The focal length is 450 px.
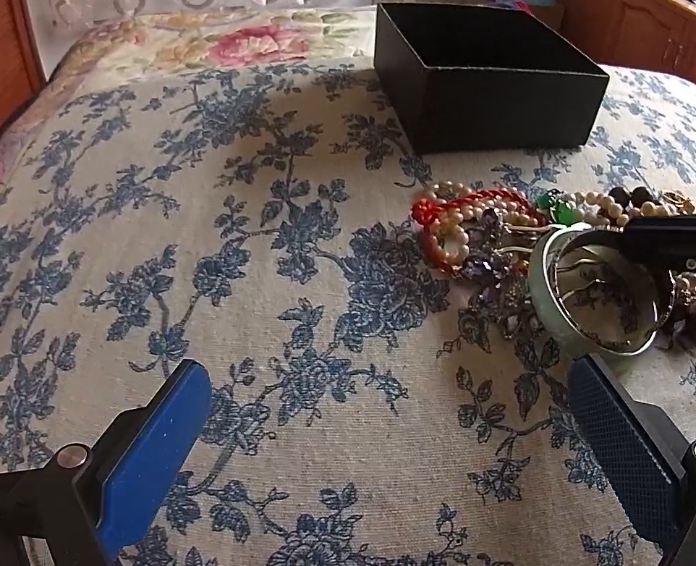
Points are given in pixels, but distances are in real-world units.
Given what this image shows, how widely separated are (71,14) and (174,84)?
6.534ft

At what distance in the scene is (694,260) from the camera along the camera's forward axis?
137 millimetres

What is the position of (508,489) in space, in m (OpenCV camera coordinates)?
(0.053, 0.073, 0.136)

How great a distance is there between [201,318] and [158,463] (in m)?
0.102

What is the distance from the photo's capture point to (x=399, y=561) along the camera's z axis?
12.2 centimetres

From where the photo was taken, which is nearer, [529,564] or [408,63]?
[529,564]

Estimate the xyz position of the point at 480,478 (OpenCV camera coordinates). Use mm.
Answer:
(44, 69, 139)

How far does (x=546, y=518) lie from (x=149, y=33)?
54.24 inches

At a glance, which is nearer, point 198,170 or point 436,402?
point 436,402

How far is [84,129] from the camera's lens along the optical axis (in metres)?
0.279

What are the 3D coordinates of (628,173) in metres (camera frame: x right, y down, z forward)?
(0.186, -0.070, 0.248)

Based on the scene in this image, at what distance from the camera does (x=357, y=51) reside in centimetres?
101.4

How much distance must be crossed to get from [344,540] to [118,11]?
7.343 ft

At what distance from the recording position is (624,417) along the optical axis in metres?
0.077

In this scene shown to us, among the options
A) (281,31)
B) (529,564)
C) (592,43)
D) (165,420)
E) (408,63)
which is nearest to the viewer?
(165,420)

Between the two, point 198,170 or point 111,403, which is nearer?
point 111,403

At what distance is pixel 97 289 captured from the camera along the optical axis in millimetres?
189

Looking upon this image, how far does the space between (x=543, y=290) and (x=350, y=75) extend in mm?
238

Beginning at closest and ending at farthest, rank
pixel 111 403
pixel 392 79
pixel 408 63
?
pixel 111 403
pixel 408 63
pixel 392 79

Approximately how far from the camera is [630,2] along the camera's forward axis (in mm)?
1159

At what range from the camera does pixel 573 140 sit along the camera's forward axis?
25.7 cm

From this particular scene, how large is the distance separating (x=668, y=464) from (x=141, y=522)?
0.101 m

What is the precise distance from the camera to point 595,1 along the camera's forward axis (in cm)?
133.5
